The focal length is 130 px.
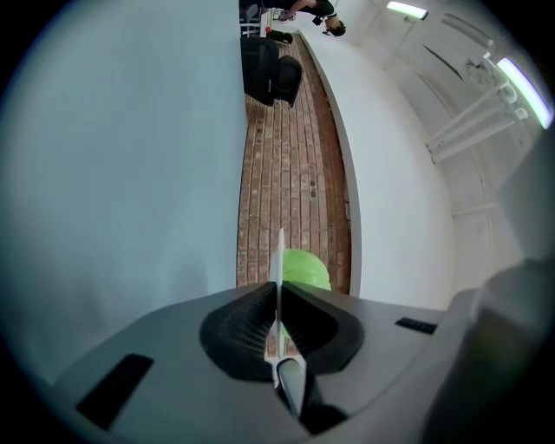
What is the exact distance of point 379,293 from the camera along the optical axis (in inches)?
23.23

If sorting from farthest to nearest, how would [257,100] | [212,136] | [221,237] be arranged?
[257,100] > [221,237] > [212,136]

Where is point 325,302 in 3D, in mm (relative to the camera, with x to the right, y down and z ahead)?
(28, 49, 67)

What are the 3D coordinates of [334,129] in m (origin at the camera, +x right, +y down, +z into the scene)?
(0.454, -0.720, 0.873)

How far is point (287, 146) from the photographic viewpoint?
794mm

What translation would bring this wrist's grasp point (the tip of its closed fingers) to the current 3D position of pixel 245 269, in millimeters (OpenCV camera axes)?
(-176, 211, 551)

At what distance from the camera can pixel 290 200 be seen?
0.743 m

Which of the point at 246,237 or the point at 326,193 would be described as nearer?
the point at 246,237

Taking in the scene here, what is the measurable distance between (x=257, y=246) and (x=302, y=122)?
0.940m

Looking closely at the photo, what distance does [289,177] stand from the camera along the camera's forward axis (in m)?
0.763

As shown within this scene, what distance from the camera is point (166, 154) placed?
0.499 ft

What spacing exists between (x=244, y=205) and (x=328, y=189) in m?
0.520

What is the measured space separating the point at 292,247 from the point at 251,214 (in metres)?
0.292

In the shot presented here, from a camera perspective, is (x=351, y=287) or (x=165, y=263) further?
(x=351, y=287)

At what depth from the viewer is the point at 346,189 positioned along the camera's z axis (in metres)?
0.783

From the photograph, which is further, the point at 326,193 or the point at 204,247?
the point at 326,193

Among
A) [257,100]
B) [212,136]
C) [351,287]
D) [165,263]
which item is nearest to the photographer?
[165,263]

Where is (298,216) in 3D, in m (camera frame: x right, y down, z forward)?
(0.122, -0.019, 0.737)

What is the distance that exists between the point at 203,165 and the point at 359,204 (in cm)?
73.3

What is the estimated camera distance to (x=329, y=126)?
2.862 ft

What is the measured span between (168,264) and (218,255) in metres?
0.240

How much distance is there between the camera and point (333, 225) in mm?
756

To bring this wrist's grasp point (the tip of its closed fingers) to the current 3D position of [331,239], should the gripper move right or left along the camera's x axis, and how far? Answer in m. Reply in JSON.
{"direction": "right", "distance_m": 0.317}

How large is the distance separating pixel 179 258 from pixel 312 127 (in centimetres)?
109.6

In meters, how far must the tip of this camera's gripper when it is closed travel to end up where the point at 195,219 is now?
0.248

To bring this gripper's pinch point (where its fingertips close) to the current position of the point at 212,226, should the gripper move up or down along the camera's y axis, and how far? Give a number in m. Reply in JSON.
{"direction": "up", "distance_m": 0.033}

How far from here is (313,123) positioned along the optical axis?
2.812ft
